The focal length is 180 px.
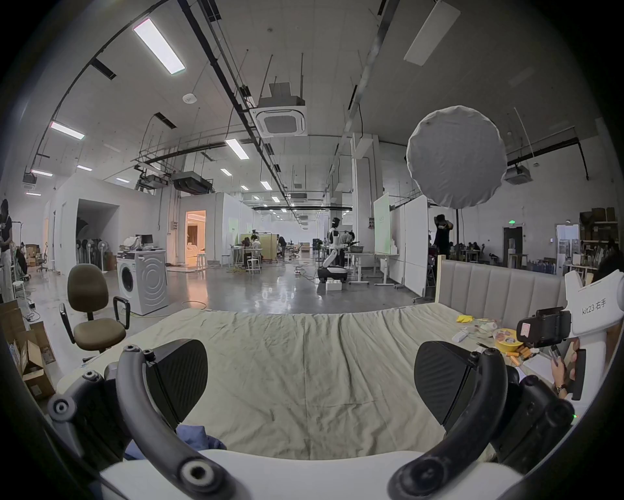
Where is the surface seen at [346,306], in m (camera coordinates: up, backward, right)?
(-0.858, -2.745, 0.533)

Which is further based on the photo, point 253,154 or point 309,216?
point 309,216

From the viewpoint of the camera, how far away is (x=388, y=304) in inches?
106.50

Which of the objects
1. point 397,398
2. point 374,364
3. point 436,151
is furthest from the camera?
point 436,151

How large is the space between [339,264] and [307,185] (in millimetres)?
4964

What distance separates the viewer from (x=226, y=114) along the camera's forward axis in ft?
14.438

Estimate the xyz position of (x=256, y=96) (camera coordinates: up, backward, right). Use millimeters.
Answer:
(4467, -3984, -1615)

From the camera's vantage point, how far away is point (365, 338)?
84.2 cm

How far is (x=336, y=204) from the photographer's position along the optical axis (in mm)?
7629

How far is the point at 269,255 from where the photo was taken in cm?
743.7

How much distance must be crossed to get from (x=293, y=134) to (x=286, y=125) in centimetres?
34.7

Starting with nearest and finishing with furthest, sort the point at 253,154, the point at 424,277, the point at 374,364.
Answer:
the point at 374,364, the point at 424,277, the point at 253,154

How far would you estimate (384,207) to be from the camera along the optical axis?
4211 mm

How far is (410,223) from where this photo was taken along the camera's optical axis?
325.8cm

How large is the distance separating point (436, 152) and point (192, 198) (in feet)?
26.806

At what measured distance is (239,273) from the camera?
5.465 metres

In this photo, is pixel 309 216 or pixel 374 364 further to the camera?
pixel 309 216

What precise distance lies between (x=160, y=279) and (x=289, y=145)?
6.643 m

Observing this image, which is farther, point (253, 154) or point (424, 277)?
point (253, 154)

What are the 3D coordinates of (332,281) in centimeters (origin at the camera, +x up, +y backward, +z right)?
(-63.4, -384.0, 41.9)

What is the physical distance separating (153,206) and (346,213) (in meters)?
8.212

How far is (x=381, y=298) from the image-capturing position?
3.023m

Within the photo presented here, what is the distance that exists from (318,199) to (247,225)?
3327mm
